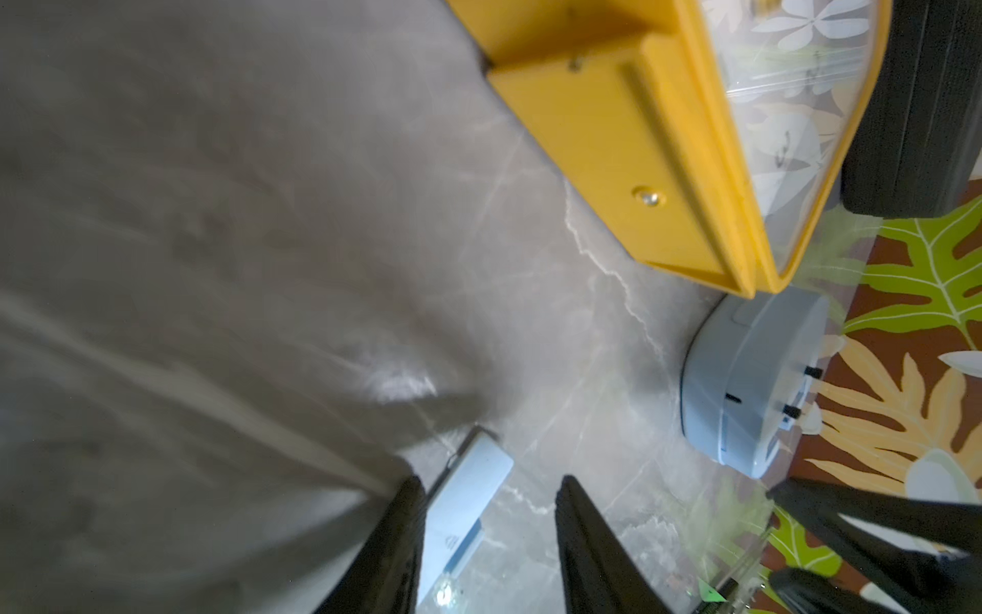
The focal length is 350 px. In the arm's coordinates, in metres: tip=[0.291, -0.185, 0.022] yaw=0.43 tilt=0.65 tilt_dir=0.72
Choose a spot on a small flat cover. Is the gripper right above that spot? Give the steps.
Small flat cover: at (468, 479)
Where the gripper would land: (465, 472)
Error right in the picture: about 0.001 m
Error up in the picture: about -0.003 m
Picture right, in the arm's axes = (cos(yaw), sin(yaw)) = (cos(0.43), sin(0.43)) = (0.909, 0.417)
Picture up, in the arm's axes = (-sin(yaw), cos(yaw)) = (-0.417, 0.909)
Move = error right * picture right + error up * picture up = 0.001 * (0.909, 0.417) + (-0.003) * (-0.417, 0.909) = (0.002, -0.002) m
Goal = tip + move = (0.291, -0.185) + (0.002, -0.002) = (0.293, -0.187) m
Length of the move = sqrt(0.002^2 + (-0.002)^2) = 0.003 m
Lined up (within 0.02 m)? 0.003 < 0.02, so yes
